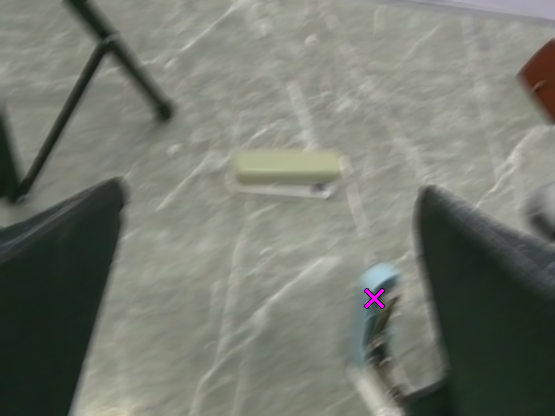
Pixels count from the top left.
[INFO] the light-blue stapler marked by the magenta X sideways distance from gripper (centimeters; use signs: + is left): -6.4
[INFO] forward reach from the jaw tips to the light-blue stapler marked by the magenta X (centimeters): 5.2
